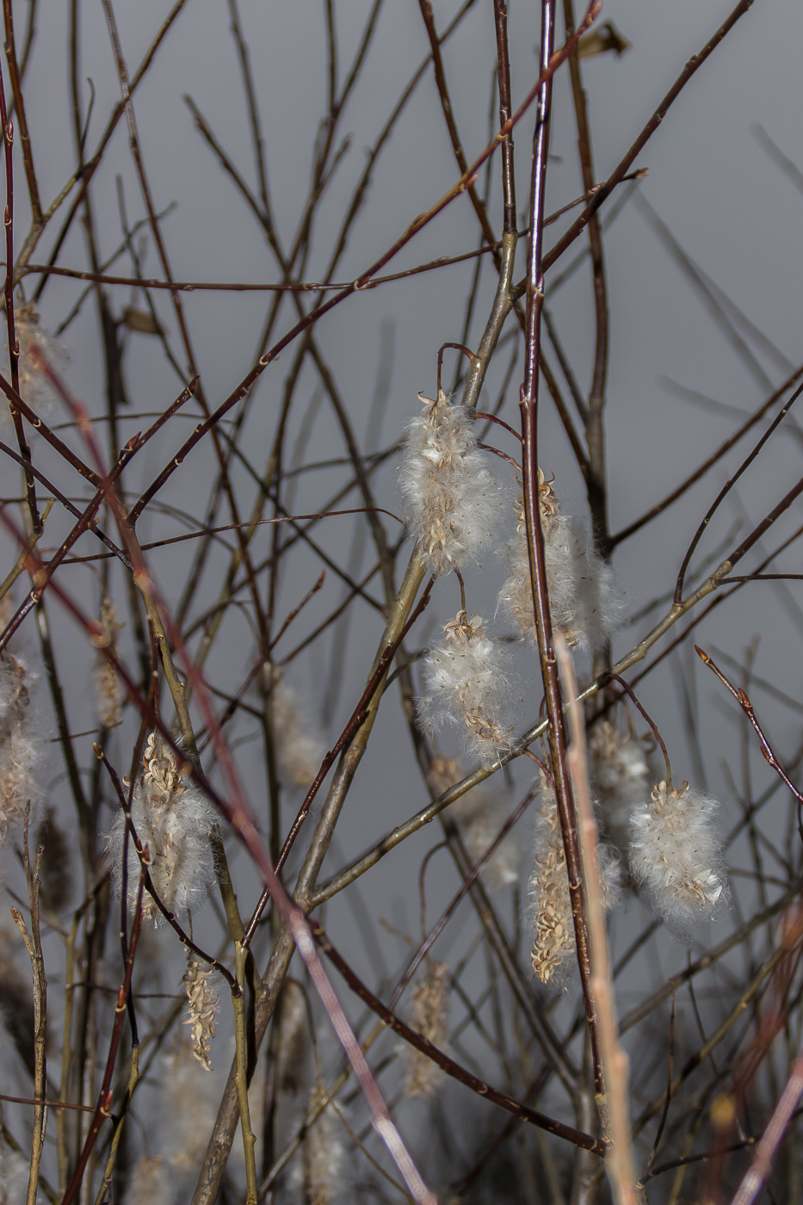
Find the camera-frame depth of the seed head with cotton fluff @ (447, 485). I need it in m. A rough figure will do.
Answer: About 0.27 m.
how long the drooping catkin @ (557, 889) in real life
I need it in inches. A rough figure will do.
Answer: About 2 in.
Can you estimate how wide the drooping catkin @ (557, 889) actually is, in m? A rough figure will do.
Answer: About 0.02 m.
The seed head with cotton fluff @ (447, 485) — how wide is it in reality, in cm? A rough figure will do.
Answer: About 2 cm.
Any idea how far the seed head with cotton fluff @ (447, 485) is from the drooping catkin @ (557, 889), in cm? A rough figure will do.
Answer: About 10 cm.
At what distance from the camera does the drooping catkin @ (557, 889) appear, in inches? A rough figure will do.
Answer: About 11 in.
